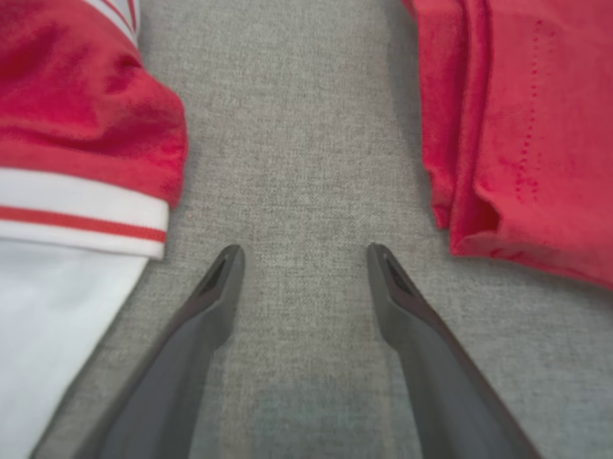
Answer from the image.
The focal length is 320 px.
the surface at (18, 122) distance from lens: 7.4 centimetres
the surface at (463, 245) distance from lens: 9.0 centimetres
the surface at (0, 243) distance from lens: 7.7 centimetres
the surface at (450, 360) distance from lens: 6.8 centimetres
the surface at (487, 324) distance from lens: 9.4 centimetres
the surface at (557, 233) distance from lens: 7.7 centimetres
the surface at (172, 130) camera range: 9.0 centimetres
